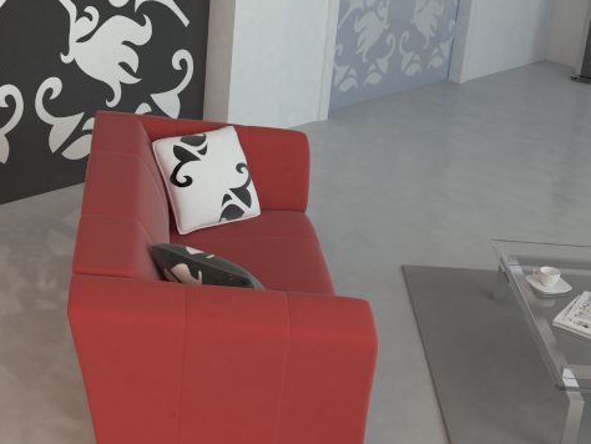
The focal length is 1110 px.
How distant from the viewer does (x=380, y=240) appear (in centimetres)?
546

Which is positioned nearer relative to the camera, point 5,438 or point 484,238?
point 5,438

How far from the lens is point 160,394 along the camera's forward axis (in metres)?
3.33

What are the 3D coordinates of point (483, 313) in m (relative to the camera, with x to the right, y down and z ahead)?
(0.80, 0.39, 4.84)

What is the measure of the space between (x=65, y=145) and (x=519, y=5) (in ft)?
13.6

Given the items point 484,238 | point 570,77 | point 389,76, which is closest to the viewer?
point 484,238

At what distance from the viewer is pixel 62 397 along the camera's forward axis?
13.0ft

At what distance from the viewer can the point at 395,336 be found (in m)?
4.61

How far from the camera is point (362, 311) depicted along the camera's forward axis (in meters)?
3.35

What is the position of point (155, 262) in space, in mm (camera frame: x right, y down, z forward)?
(-460, 133, 3614)

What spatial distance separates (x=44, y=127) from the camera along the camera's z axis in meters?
5.46

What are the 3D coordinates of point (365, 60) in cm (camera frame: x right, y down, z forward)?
(47, -107, 736)

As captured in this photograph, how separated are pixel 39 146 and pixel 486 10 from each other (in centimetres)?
388

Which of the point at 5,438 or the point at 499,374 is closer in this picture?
the point at 5,438

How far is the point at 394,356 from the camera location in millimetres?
4460

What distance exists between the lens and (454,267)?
5254 mm

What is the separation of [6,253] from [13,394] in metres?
1.14

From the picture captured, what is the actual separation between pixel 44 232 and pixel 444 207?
6.91 ft

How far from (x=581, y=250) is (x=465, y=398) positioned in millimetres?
1021

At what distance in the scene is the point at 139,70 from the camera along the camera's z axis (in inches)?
228

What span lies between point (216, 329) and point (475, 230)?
2724 millimetres

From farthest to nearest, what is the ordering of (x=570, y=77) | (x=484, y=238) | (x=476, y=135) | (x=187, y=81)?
(x=570, y=77) > (x=476, y=135) > (x=187, y=81) > (x=484, y=238)

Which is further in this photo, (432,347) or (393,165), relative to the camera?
(393,165)
